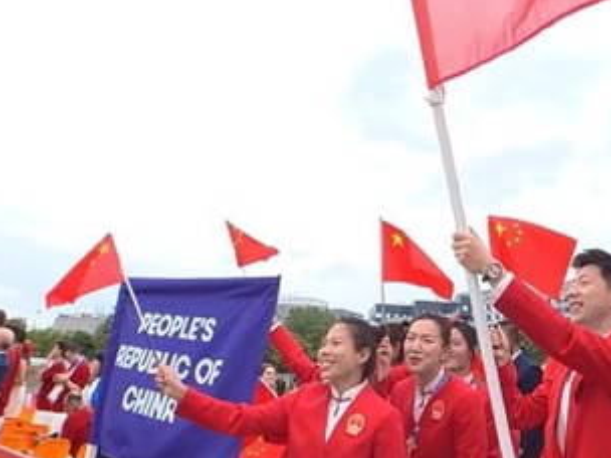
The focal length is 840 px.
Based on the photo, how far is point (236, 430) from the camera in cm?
397

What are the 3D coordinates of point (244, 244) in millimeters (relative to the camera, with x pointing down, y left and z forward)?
(113, 486, 7707)

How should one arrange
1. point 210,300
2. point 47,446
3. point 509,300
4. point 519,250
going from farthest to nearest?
point 47,446 → point 519,250 → point 210,300 → point 509,300

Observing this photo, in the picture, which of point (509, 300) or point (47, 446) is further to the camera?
point (47, 446)

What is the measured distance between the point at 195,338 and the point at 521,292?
2.15 metres

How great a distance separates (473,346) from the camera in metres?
5.59

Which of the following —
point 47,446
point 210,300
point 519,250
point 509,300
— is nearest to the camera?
point 509,300

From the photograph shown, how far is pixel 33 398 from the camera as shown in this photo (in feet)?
44.9

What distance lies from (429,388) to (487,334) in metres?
2.42

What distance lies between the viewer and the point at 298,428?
392 centimetres

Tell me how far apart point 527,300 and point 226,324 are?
2.03 metres

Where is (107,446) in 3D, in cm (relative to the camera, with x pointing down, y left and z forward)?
(100, 87, 438)

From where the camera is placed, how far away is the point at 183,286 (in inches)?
171

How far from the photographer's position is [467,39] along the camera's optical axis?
236 cm

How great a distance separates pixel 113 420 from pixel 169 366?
42 centimetres

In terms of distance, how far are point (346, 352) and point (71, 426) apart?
609 cm

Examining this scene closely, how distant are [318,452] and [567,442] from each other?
126cm

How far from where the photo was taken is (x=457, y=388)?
425cm

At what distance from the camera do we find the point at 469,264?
91.1 inches

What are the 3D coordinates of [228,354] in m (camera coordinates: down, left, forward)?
(0.56, 0.32, 4.10)

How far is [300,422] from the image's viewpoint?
155 inches

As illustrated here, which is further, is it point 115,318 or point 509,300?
point 115,318
